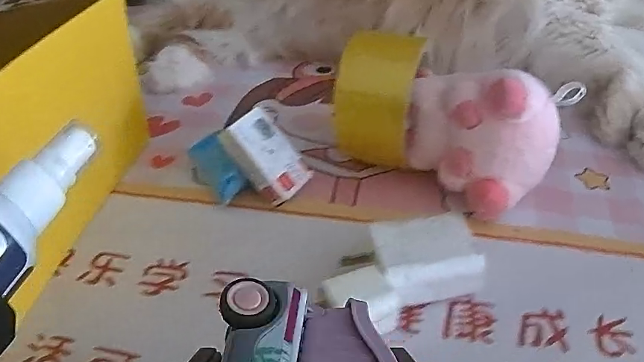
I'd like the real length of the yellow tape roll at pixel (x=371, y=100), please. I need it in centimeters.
roughly 7.6 centimeters

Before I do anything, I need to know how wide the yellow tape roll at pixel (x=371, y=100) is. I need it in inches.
roughly 1.6 inches

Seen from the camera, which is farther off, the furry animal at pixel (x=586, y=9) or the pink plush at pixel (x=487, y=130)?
the furry animal

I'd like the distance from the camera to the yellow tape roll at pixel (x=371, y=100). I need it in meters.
roughly 0.298 meters

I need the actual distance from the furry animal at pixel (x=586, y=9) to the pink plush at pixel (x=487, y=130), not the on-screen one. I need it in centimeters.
roughly 20.4 centimeters

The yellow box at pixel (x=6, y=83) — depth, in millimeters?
roughly 234 millimeters

